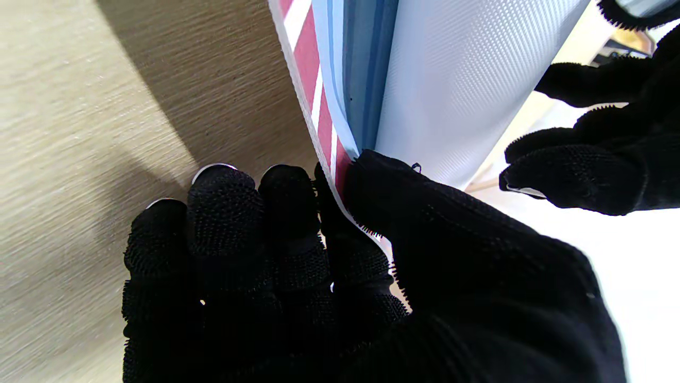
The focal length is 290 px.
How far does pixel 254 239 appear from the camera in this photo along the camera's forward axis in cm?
7.8

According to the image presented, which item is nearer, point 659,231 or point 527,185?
point 527,185

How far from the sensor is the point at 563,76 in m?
0.161

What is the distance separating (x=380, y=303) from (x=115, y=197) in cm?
8.7

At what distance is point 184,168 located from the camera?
9.3cm

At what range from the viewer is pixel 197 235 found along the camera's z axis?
7.2 centimetres

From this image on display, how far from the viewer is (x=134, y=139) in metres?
0.076

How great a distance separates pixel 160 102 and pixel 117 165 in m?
0.021

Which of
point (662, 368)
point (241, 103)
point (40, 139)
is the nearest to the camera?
point (40, 139)

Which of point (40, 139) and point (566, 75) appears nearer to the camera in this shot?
point (40, 139)

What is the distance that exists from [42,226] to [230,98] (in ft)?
0.194

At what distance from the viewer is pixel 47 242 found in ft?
0.253

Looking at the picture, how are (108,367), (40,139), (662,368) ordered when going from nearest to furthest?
(40,139) → (108,367) → (662,368)

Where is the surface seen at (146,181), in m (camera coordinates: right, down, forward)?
(-0.055, -0.003, 0.086)

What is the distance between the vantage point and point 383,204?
8.0cm

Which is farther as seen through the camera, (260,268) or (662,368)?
(662,368)

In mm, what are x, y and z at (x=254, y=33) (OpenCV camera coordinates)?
(-21, -44, 80)

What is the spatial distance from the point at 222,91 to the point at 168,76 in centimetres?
1.5

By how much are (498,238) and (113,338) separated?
0.151 metres

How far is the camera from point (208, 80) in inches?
3.12

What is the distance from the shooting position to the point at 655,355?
0.435 metres

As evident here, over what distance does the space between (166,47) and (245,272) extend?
5.7 cm

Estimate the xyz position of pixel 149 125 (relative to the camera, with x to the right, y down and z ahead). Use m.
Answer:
(-0.047, -0.018, 0.076)
